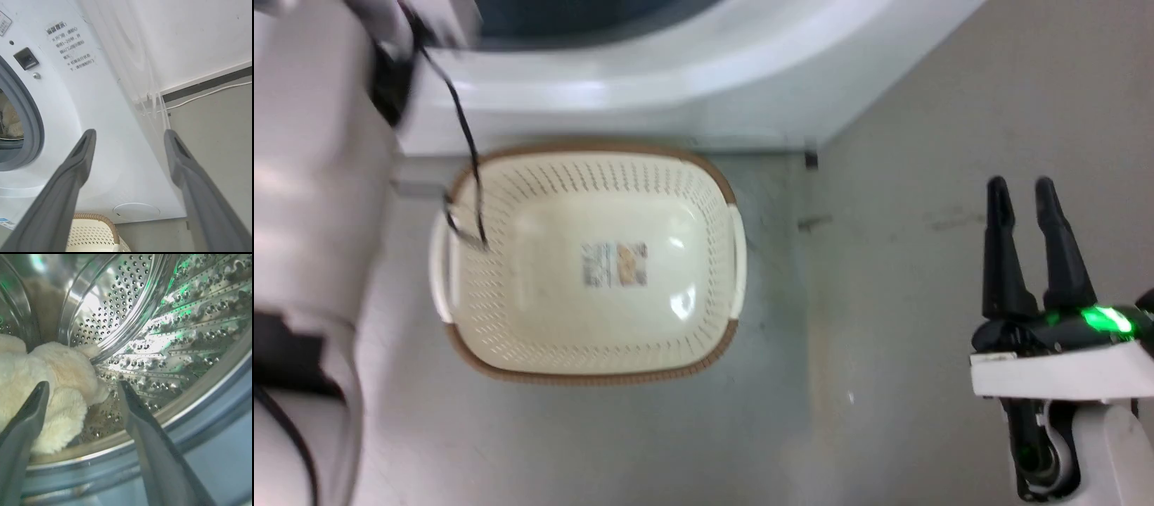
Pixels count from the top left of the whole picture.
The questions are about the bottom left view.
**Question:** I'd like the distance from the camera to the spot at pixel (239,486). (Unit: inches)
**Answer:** 6.0 inches

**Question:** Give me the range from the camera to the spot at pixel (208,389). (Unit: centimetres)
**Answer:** 19.9 centimetres

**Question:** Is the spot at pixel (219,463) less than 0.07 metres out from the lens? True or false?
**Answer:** false

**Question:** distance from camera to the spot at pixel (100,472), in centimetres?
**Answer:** 17.3 centimetres

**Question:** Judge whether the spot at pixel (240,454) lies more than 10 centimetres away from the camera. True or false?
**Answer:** true

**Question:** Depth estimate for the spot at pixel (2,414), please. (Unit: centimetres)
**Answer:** 16.1 centimetres

